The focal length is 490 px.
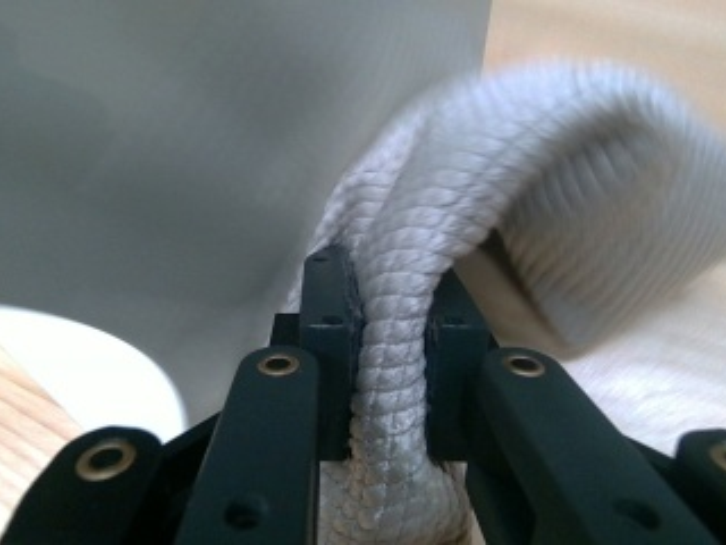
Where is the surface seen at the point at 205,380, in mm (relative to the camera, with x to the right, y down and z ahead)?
(-36, 25, 110)

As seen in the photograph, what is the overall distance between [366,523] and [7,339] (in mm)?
124

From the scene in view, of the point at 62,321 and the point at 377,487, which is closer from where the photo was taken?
the point at 377,487

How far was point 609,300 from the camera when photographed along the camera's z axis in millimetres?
106

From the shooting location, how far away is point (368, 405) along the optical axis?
3.23 inches

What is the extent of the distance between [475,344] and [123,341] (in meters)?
0.104

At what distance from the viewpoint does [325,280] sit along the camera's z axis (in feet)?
0.294

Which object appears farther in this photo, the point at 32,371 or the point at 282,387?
the point at 32,371

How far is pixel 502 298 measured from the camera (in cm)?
11.5

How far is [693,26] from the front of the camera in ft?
0.556

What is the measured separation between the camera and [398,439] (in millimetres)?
82

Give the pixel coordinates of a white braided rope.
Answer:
[532, 146]

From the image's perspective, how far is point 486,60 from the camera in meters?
0.172

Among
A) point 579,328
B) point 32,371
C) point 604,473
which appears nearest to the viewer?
point 604,473

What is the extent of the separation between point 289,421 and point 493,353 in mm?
35

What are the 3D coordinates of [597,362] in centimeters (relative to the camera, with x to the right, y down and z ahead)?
(5.5, 2.1, 12.0)

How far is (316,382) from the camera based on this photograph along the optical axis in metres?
0.069
